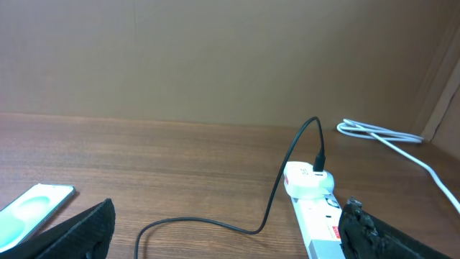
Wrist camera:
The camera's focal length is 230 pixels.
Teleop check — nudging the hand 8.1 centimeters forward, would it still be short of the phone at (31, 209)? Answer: yes
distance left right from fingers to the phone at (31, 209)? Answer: left: 10.8 inches
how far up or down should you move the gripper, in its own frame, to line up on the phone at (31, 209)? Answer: down: 6.4 inches
